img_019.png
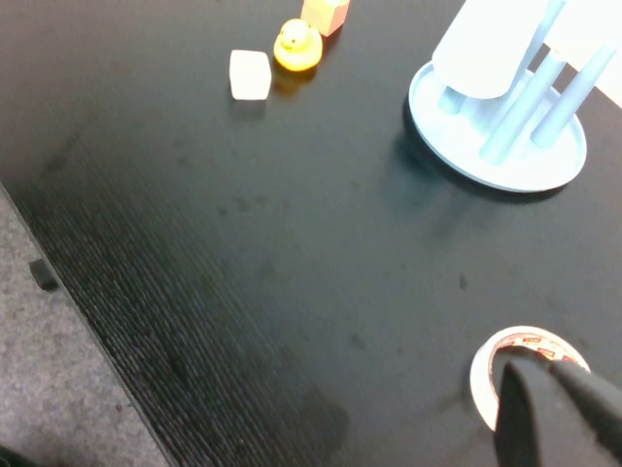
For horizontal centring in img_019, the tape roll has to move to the left.
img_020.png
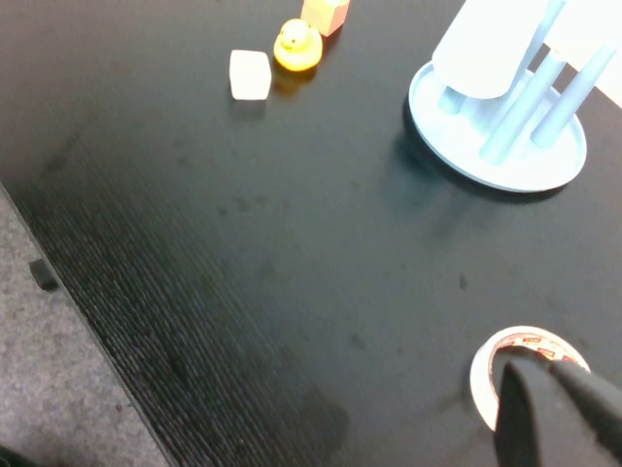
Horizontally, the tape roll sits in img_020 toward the right.
